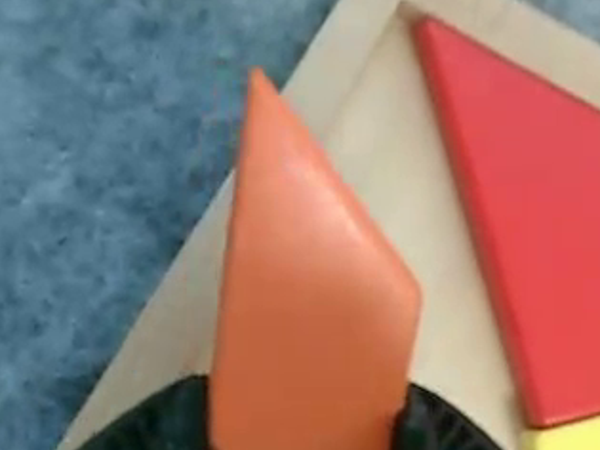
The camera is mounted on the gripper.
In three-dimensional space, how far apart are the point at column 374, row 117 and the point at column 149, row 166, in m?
My estimate is 0.04 meters.
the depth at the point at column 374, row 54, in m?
0.15 meters, roughly.
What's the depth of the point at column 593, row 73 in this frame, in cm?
Roughly 14 centimeters from the viewpoint.
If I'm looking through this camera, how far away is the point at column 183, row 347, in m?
Maybe 0.14 meters.
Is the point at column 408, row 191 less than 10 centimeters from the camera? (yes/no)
no
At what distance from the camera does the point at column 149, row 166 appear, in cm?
15 centimeters, roughly.
